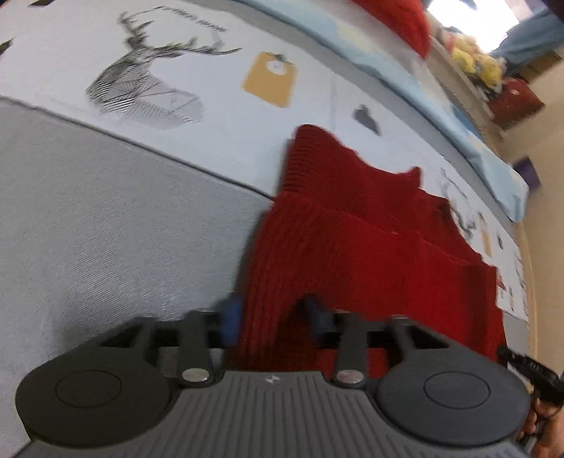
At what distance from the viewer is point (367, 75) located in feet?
1.510

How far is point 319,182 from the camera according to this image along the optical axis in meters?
0.213

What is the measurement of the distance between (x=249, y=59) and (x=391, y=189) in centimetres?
24.3

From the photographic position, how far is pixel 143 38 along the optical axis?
22.2cm

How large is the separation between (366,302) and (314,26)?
1.747 feet

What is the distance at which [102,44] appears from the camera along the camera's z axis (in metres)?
0.192

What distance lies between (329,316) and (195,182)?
14.9 centimetres

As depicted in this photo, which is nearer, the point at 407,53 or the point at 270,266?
the point at 270,266

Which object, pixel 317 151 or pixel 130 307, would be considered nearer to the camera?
pixel 130 307

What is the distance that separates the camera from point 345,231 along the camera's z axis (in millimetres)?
186

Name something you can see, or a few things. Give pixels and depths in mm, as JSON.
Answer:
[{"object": "dark red ribbed knit garment", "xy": [352, 240], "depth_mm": 186}, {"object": "grey bed cover", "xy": [105, 229], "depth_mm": 156}]

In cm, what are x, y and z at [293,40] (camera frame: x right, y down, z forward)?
(3.1, -34.2, 36.8)

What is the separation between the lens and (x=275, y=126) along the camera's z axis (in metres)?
0.265

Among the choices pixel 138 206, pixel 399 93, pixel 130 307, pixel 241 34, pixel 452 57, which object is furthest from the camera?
pixel 452 57

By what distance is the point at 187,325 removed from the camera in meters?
0.089

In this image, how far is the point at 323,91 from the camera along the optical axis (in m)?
0.339

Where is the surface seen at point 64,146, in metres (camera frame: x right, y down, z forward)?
(-0.172, -0.072, 0.153)

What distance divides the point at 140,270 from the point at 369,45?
0.682m
